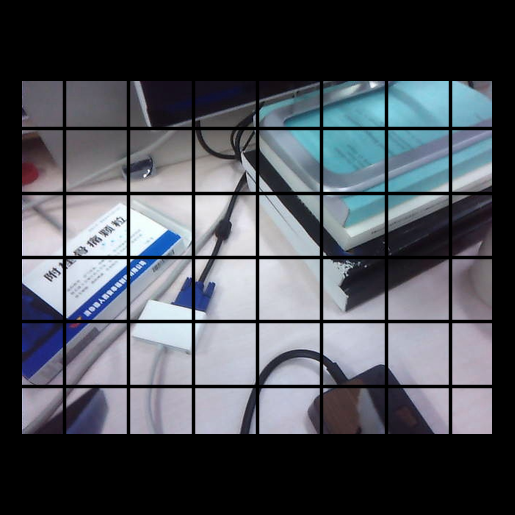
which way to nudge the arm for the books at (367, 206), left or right Right
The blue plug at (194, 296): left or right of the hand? Left
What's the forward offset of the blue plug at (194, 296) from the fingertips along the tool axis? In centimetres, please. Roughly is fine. 21 centimeters
